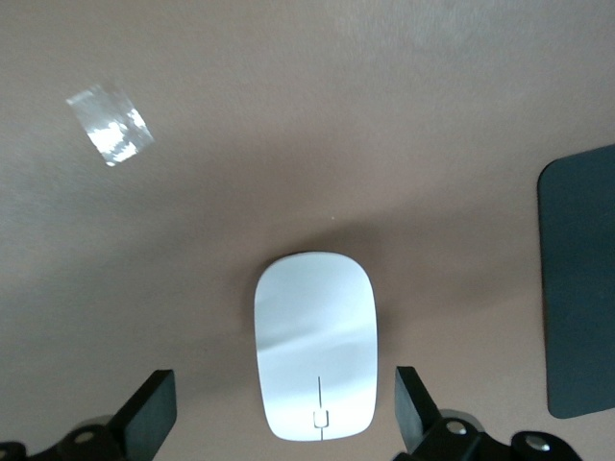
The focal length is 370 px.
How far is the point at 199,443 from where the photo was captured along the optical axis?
215 millimetres

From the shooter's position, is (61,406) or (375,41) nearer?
(375,41)

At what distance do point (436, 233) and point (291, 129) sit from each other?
0.086 m

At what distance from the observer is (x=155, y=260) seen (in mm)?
178

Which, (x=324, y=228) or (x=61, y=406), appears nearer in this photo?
(x=324, y=228)

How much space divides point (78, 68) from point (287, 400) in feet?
0.585

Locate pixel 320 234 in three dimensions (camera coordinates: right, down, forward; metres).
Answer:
(0.005, 0.000, 0.179)

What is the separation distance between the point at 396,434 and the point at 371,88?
0.195 meters

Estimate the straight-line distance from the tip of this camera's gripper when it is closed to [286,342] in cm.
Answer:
2.0

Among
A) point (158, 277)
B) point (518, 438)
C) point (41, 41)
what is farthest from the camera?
point (158, 277)

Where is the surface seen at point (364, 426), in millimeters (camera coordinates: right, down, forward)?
(30, 105, 203)

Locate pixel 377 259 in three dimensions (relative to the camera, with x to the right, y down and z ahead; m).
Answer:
(0.033, 0.012, 0.185)

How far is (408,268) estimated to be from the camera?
0.615ft

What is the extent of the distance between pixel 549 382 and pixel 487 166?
0.138 m

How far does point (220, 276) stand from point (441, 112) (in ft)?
0.418

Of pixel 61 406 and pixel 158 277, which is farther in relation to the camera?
pixel 61 406

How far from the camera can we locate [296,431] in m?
0.198

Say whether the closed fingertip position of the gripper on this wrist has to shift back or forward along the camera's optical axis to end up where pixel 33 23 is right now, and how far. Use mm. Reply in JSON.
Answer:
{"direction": "back", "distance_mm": 20}

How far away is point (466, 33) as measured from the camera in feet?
0.505

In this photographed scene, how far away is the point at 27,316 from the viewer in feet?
0.599

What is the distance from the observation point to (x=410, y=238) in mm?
182

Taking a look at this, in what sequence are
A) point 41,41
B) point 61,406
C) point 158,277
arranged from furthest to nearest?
1. point 61,406
2. point 158,277
3. point 41,41

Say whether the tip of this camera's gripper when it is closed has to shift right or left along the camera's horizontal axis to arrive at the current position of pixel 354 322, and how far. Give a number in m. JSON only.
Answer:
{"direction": "right", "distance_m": 0.031}

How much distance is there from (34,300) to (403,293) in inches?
7.21

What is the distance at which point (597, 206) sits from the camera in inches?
7.16

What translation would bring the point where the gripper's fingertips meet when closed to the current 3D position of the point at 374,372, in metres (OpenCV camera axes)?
(0.043, 0.007, 0.024)

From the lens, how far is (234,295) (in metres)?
0.187
